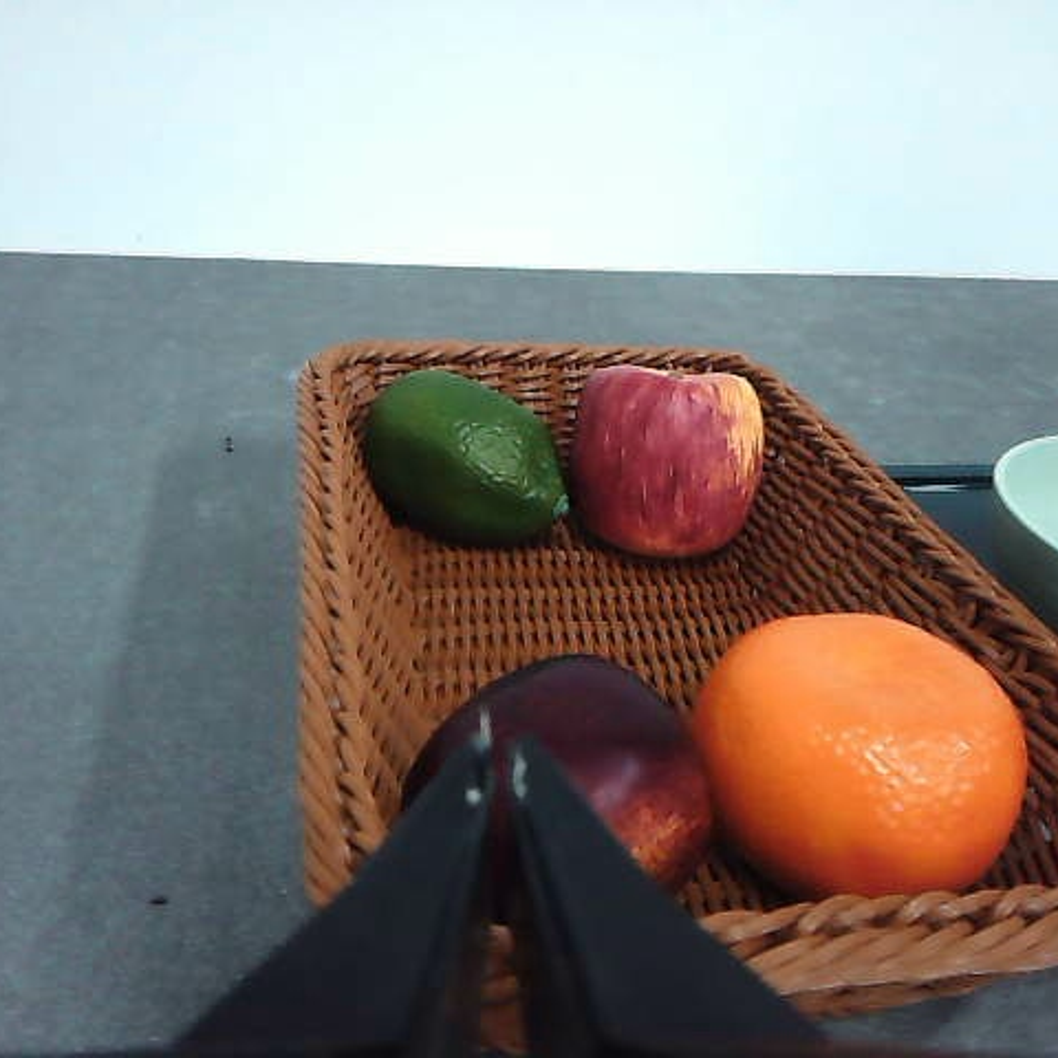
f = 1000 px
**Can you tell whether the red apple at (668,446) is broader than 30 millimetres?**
yep

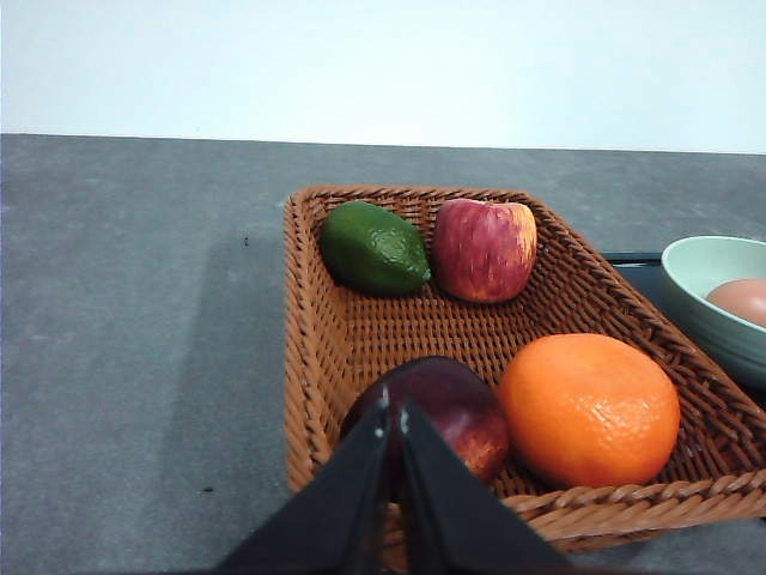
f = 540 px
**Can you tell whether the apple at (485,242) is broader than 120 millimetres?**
nope

